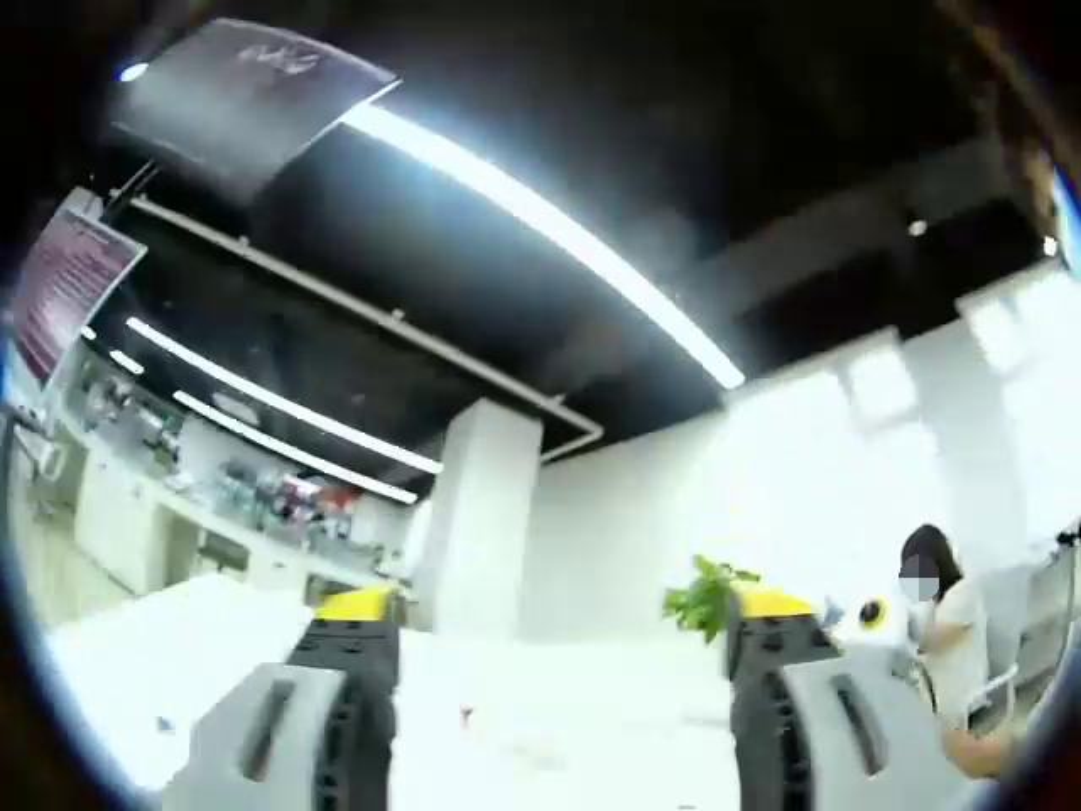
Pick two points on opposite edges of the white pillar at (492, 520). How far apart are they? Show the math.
True size ≈ 81.1 cm
Endpoints: (431, 512), (527, 526)
Size in the image = √((527 − 431)² + (526 − 512)²) = 97 px
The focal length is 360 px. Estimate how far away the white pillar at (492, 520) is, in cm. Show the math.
Depth = focal length × true size / size in the image = 360 × 81.1 / 97 = 301.0 cm
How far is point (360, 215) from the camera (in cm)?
166.8
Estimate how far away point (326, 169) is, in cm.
136.1
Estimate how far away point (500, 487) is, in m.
2.933
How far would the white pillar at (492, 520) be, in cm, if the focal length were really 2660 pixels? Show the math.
Depth = focal length × true size / size in the image = 2660 × 81.1 / 97 = 2224.0 cm
